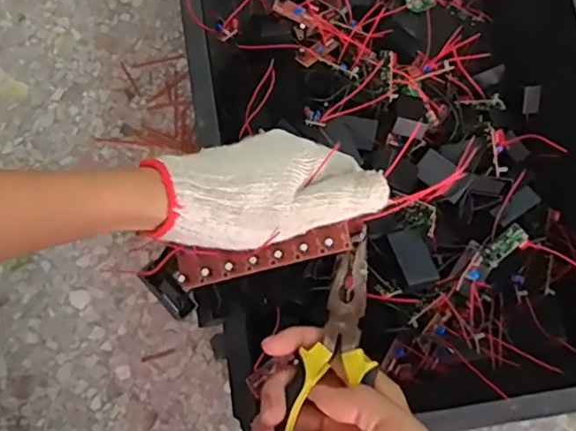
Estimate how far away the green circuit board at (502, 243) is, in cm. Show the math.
Edge pixels: (483, 263), (523, 229)
Real size ≈ 4.5 cm
Size in pixels = √((523 − 483)² + (263 − 229)²) = 52 px
Focal length ≈ 580 px
Depth = focal length × real size ÷ size in pixels = 580 × 4.5 ÷ 52 = 50.2 cm
